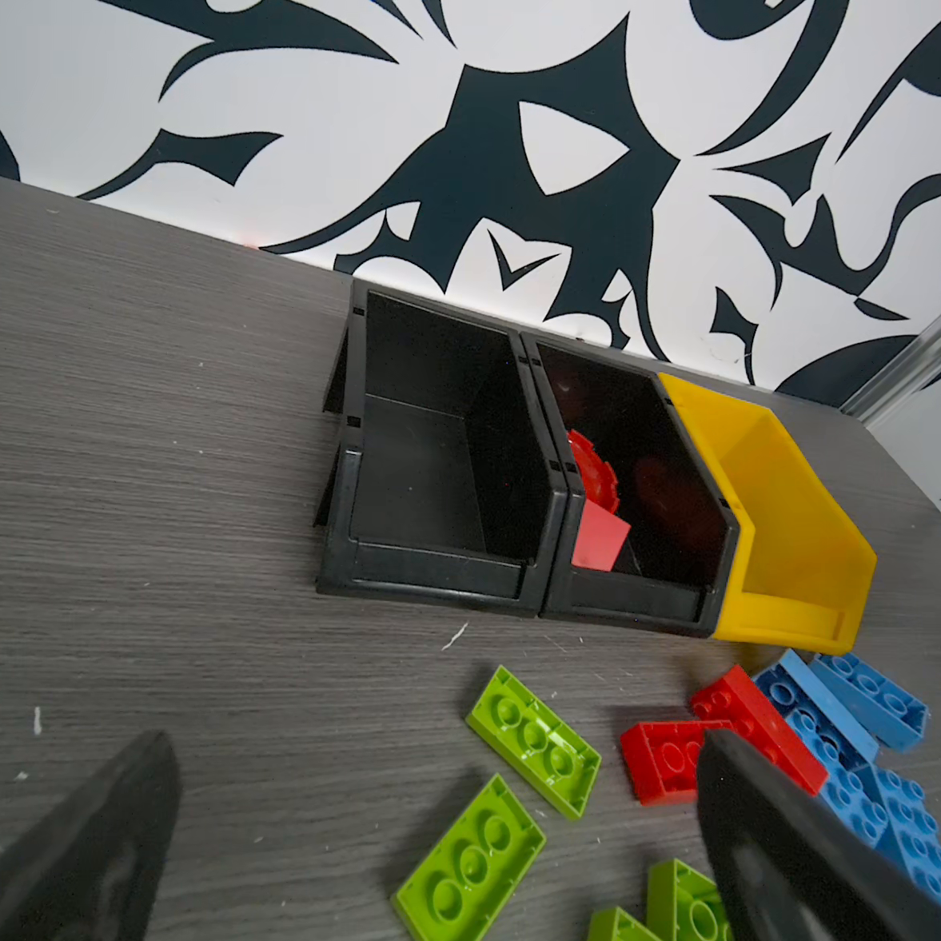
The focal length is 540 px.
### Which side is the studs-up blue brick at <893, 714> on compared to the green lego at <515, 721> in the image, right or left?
Right

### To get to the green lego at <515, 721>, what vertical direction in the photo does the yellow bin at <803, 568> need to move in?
Down

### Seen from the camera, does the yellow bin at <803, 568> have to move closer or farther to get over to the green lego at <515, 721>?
Closer

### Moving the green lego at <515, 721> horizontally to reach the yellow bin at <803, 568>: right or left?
Right

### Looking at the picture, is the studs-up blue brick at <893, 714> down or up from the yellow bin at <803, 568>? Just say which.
Down

